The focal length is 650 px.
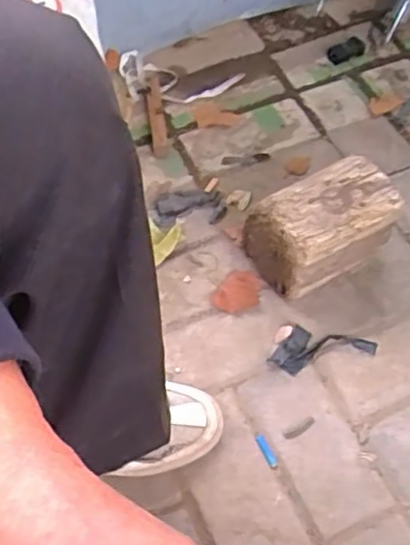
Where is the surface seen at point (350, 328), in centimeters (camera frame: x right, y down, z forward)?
(17.8, 7.0, 79.6)

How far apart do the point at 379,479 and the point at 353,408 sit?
0.084 metres

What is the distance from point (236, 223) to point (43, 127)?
1.974ft

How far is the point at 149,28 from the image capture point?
3.569 ft

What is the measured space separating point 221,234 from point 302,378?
0.230 meters

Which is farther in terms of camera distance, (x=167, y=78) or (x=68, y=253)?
(x=167, y=78)

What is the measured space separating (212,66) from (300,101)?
0.168 metres

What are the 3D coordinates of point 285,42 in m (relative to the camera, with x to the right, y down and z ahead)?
(0.136, -0.388, 1.153)

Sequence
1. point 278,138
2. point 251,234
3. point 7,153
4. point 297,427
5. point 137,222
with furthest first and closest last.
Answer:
point 278,138 → point 251,234 → point 297,427 → point 137,222 → point 7,153

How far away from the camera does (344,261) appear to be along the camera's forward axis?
0.779 meters

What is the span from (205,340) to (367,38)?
25.47 inches

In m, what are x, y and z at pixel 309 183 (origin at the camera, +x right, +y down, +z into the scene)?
(0.119, -0.100, 0.755)

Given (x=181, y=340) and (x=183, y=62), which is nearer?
(x=181, y=340)

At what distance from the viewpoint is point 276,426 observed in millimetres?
717

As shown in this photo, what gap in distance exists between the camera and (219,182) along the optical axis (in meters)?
0.936

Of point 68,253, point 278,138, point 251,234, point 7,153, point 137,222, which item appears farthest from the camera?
point 278,138

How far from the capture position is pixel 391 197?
2.464 ft

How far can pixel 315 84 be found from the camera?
1.068 m

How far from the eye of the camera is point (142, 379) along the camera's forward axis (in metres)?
0.550

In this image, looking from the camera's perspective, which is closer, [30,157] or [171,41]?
[30,157]

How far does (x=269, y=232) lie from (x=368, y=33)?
579mm

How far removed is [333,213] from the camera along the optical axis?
73.4 centimetres

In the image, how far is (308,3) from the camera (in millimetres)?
1184
